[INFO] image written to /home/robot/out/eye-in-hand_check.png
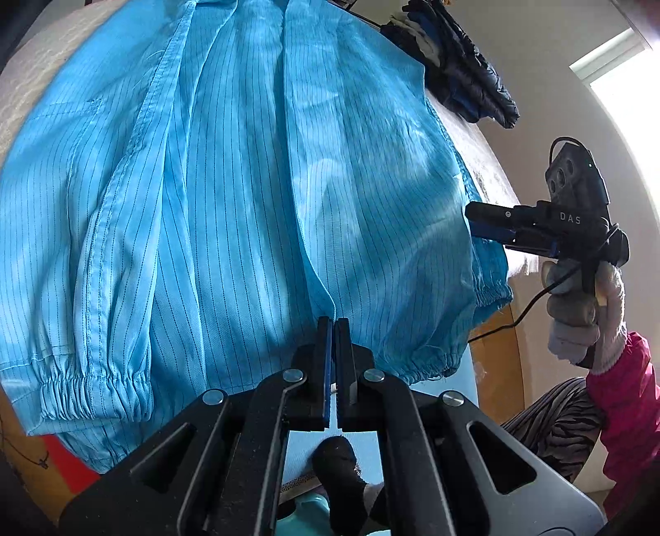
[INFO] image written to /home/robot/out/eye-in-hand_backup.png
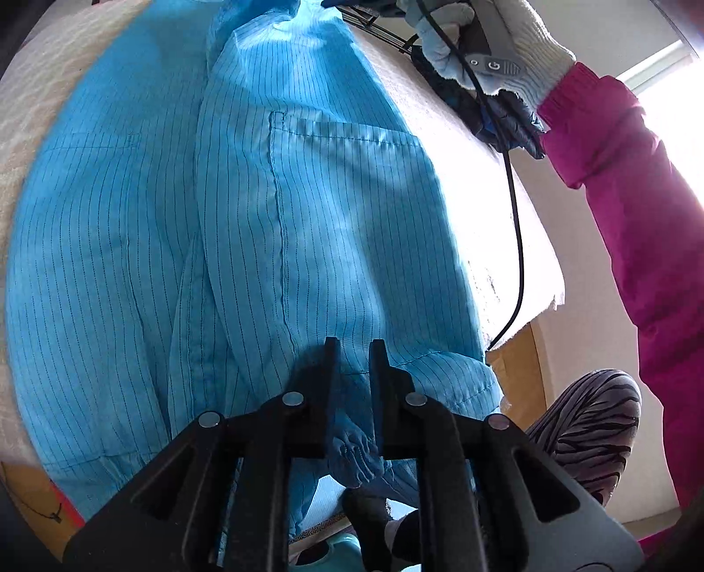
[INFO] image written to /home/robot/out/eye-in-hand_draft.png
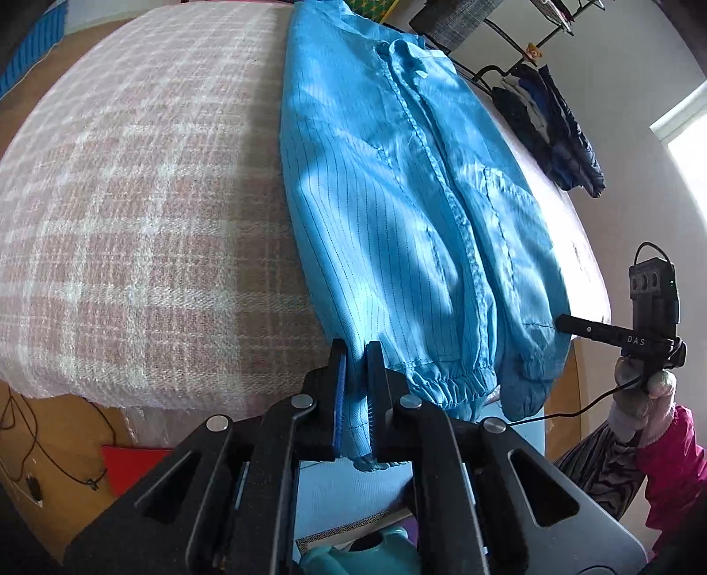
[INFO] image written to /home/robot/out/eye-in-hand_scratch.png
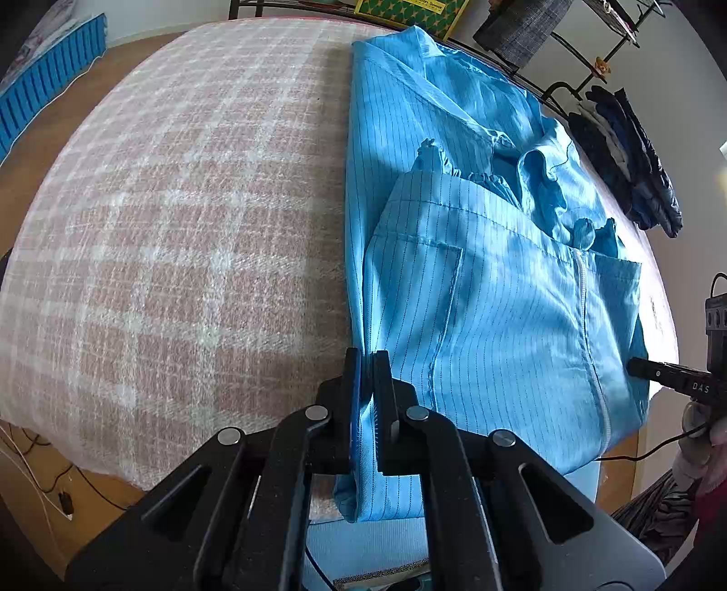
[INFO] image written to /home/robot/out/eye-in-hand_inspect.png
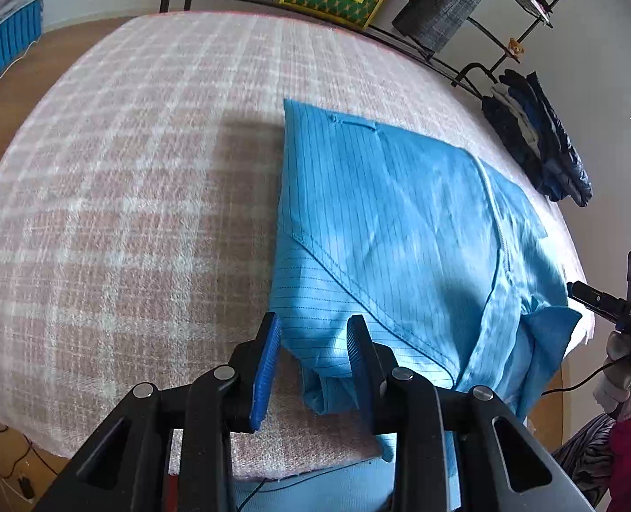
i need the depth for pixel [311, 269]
around 0.139 meters
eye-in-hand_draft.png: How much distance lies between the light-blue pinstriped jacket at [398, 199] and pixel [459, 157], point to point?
around 0.111 meters
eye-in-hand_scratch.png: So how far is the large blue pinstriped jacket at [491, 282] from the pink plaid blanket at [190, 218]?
around 0.170 meters
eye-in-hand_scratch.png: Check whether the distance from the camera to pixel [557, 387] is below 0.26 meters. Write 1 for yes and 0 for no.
1
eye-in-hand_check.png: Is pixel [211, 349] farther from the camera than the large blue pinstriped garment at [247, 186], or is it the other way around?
the large blue pinstriped garment at [247, 186]
